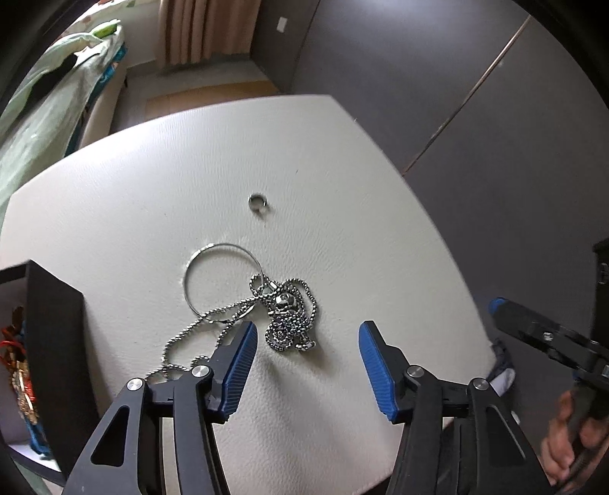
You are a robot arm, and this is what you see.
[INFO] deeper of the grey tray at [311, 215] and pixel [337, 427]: no grey tray in this image
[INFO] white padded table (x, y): [342, 190]
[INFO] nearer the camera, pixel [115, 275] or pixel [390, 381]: pixel [390, 381]
